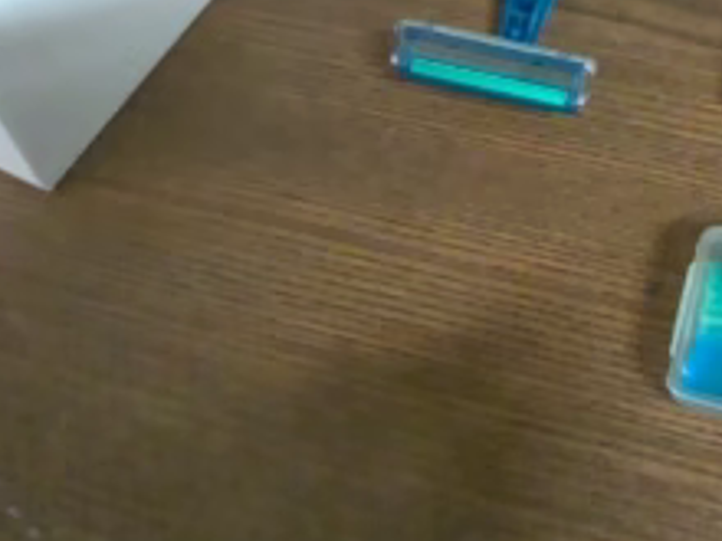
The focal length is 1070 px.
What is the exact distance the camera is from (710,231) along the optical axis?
0.215 metres

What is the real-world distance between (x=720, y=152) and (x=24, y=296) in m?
0.149

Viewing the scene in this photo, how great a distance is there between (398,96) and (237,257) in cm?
5.2

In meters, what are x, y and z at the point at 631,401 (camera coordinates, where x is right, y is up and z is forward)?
(0.052, -0.025, 0.199)

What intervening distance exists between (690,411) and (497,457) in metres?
0.037

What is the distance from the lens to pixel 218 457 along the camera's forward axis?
0.204 metres

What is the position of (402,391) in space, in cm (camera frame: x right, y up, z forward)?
(0.8, -2.3, 20.5)

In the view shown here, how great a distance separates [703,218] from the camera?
8.51 inches

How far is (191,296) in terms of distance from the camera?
0.726 ft

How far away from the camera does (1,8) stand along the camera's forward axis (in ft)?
0.656

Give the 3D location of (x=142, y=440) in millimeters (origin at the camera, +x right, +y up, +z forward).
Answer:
(-40, -32, 207)

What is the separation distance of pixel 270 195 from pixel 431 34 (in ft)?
0.165

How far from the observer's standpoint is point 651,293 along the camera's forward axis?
20.9 cm

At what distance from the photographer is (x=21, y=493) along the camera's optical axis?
0.205 m

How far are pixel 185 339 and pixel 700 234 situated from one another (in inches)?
4.19

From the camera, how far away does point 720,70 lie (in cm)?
23.4

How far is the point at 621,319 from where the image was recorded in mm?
207

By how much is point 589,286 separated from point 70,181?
4.50 inches
